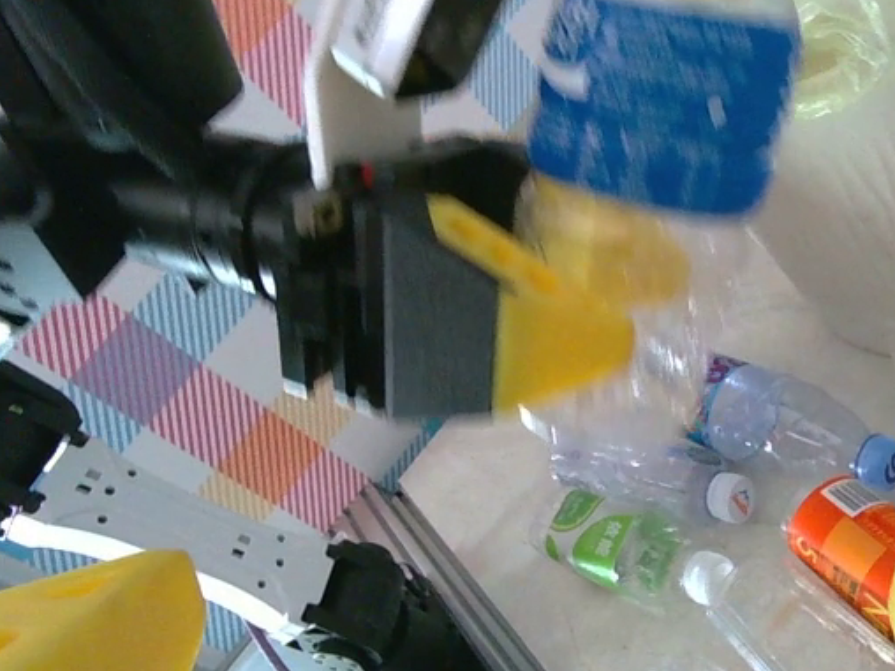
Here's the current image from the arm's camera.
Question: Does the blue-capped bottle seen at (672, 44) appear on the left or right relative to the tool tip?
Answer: right

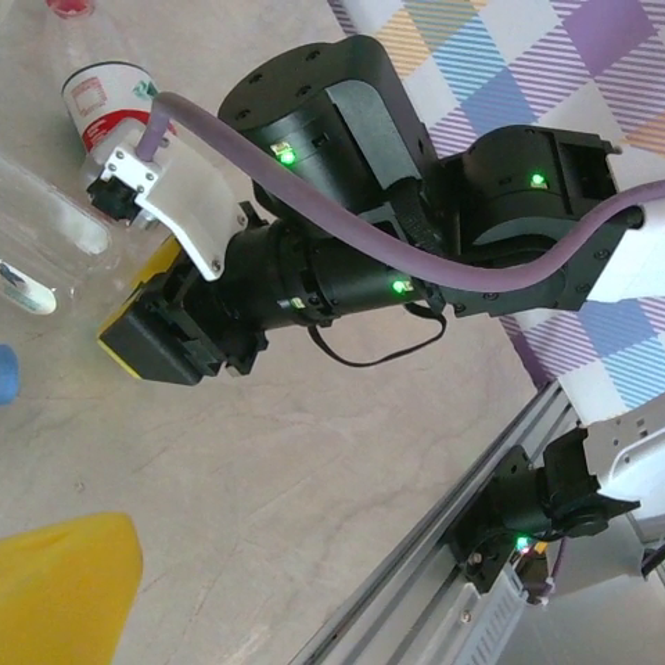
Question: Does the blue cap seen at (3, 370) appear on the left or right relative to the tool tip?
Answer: left

